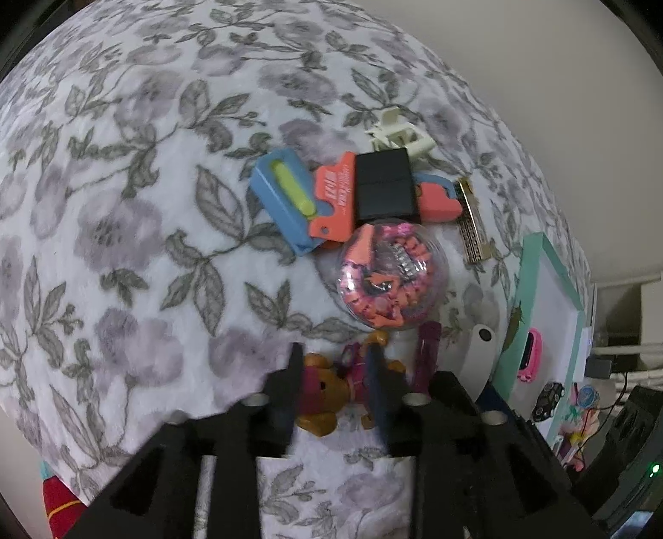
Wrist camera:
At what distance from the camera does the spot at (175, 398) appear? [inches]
Roughly 4.9 in.
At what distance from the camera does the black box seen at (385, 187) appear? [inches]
Roughly 6.2 in.
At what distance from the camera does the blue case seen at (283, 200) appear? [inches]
Roughly 6.0 in.
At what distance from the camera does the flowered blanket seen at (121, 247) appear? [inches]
Roughly 5.0 in.
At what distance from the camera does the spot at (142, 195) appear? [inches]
Roughly 5.4 in.
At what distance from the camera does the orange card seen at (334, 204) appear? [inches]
Roughly 6.3 in.
